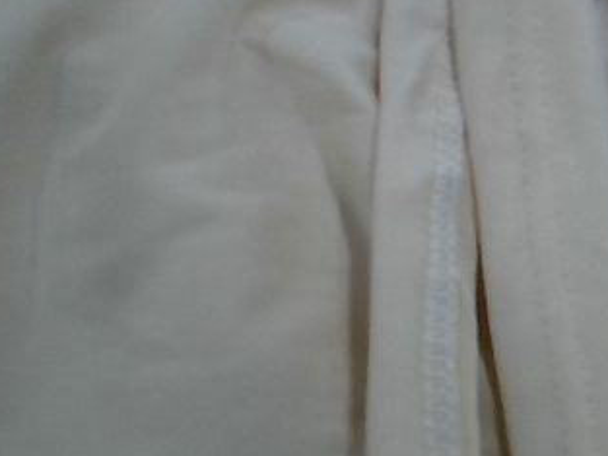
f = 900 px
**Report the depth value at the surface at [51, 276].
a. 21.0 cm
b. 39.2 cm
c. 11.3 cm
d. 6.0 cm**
a.

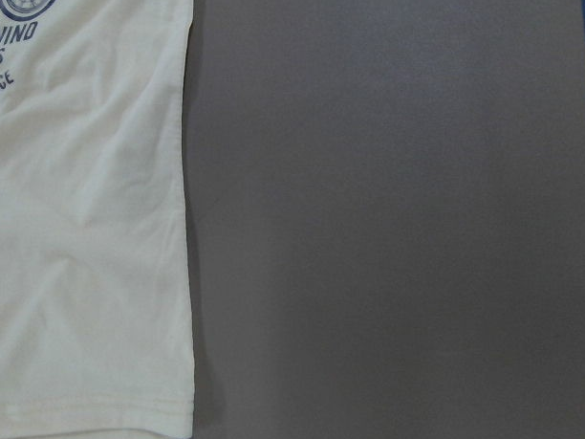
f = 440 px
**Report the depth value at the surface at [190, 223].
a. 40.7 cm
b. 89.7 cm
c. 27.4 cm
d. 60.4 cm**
c.

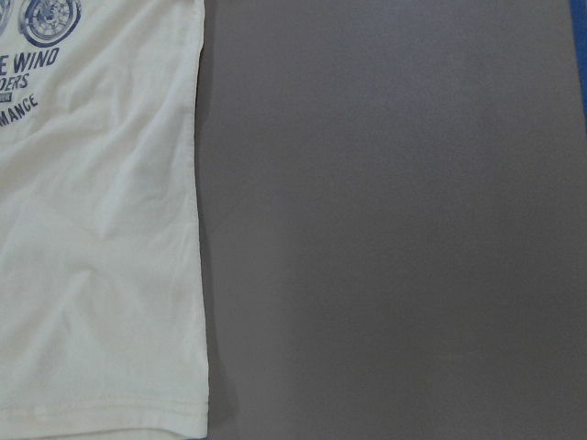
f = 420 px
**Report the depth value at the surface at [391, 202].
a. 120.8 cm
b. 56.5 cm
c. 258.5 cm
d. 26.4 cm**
d.

